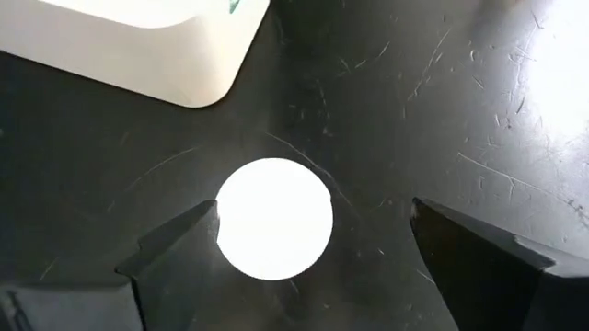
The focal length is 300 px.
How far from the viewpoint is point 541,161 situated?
0.698 ft

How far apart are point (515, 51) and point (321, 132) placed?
18.7cm

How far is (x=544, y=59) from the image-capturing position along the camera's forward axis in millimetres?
247

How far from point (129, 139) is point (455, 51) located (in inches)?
10.36

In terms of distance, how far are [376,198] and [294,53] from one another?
0.130 metres

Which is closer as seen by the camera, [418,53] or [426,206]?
[426,206]

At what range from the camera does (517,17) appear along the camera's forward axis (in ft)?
0.867

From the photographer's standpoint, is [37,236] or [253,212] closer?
[253,212]

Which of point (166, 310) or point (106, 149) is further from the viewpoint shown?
point (106, 149)

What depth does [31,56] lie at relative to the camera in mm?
210

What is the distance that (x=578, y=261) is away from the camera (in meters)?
0.062

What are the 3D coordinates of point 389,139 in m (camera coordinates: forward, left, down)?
(0.214, -0.070, -0.018)

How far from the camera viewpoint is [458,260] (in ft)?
0.266

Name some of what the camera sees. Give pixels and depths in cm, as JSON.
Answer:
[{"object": "round cap", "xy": [274, 218], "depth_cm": 11.4}]

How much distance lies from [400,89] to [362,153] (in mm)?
64

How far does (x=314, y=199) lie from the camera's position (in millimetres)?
116

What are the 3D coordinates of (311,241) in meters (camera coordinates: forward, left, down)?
(0.113, -0.007, 0.029)

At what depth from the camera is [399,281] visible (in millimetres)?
179
